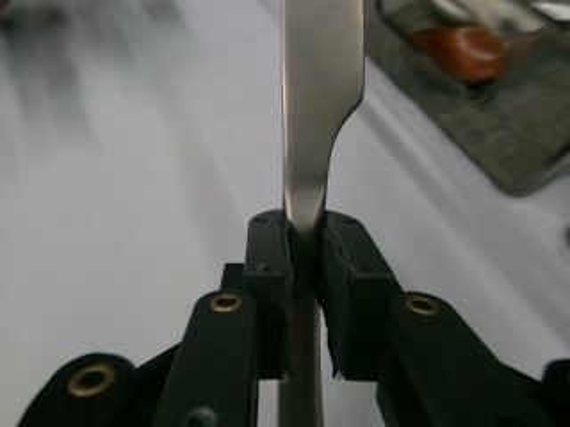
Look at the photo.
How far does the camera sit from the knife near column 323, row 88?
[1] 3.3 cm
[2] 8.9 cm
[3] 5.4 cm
2
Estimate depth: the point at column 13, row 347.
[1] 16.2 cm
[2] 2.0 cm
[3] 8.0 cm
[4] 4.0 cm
1
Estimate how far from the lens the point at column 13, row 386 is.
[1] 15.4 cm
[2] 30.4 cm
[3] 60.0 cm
1
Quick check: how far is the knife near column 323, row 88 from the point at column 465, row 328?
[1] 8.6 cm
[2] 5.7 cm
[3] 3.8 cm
2
